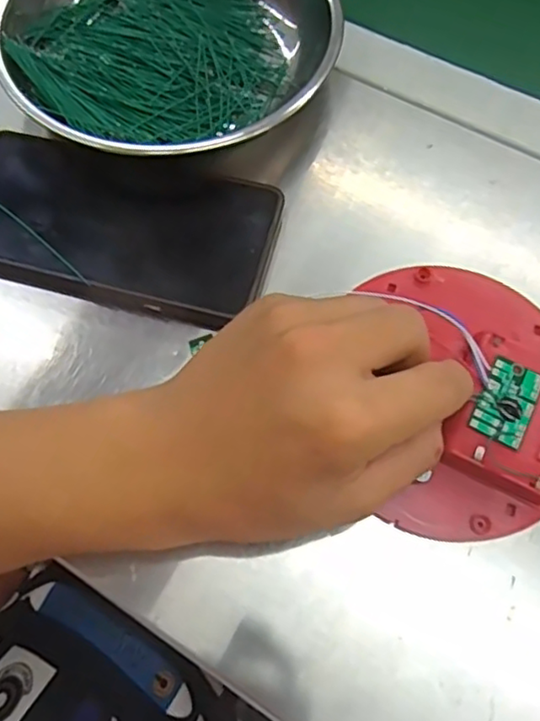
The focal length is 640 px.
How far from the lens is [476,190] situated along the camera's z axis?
33.6 cm

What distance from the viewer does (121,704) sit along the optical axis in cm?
37.5

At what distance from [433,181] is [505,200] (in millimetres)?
39

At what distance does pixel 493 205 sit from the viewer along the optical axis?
33.4 centimetres

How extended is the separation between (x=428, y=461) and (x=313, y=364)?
0.07 m

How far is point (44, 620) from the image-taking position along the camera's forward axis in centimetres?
40.1

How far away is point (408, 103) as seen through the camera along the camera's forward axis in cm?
35.6

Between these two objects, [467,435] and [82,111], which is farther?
[82,111]

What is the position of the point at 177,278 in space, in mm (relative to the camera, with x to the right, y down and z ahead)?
(-44, -40, 299)

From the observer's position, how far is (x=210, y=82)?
1.119 feet

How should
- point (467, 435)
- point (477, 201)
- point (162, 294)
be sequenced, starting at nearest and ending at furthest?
1. point (467, 435)
2. point (162, 294)
3. point (477, 201)

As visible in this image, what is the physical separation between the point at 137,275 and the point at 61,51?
0.489 feet

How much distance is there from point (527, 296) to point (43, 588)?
337 mm

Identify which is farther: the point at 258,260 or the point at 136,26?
the point at 136,26

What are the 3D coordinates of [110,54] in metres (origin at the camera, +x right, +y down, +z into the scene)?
(-0.090, -0.174, 0.341)

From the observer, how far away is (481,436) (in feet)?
0.87

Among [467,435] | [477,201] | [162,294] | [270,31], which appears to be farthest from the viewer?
[270,31]

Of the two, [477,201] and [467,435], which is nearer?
[467,435]

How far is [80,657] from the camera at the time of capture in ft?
1.25

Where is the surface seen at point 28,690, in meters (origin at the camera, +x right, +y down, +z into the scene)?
(-0.134, 0.179, 0.369)

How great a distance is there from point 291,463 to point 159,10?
11.86 inches

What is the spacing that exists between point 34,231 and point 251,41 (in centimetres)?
17.8

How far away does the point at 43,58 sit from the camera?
330 millimetres
